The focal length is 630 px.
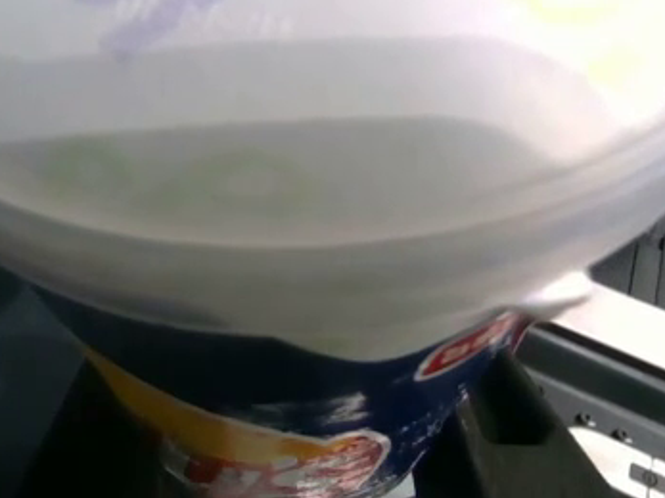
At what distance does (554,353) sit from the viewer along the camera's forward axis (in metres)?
0.494

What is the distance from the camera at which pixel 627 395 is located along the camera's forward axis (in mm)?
493

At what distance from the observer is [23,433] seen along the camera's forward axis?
234 mm

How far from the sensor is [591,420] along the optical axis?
48.1cm

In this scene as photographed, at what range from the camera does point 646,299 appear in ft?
1.709
